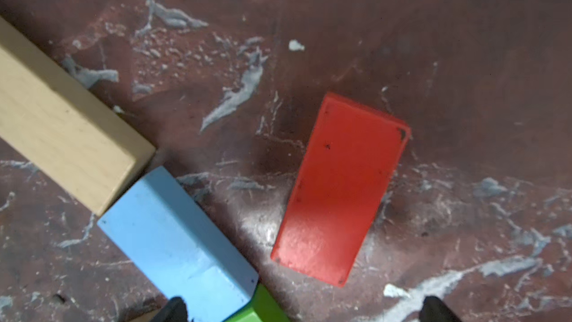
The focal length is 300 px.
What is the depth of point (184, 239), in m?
0.114
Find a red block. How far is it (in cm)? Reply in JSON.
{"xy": [358, 140], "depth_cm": 9.9}
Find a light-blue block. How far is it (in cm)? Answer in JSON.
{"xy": [160, 228], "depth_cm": 11.4}
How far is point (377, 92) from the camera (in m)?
0.109
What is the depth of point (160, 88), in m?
0.117
